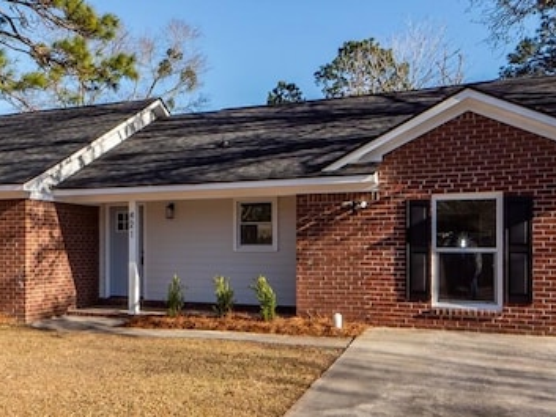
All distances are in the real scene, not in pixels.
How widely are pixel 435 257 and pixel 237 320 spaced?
314 cm

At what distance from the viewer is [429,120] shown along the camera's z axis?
955 centimetres

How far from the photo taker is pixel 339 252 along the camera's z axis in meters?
9.99

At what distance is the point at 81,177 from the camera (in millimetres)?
11609

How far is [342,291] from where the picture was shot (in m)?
9.98

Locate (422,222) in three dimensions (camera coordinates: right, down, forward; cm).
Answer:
(207, 20, 958)

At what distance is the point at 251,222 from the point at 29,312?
4.19 metres

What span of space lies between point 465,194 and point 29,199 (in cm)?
694

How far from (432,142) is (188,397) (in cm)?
560

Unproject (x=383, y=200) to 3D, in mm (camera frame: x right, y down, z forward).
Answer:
(1544, -116, 9770)

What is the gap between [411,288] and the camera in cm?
959

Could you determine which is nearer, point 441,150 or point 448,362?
point 448,362

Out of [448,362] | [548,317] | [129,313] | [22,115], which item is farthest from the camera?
[22,115]

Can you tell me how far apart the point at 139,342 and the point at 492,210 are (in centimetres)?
525

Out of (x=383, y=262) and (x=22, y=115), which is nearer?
(x=383, y=262)

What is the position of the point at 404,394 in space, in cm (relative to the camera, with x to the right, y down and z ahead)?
(113, 168, 601)

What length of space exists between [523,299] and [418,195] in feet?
6.51

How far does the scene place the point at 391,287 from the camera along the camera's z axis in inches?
382

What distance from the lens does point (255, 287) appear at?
10791mm

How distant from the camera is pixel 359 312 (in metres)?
9.90

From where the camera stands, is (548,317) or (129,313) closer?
(548,317)

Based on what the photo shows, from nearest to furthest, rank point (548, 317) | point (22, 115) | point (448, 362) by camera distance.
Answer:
point (448, 362), point (548, 317), point (22, 115)

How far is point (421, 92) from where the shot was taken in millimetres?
13546
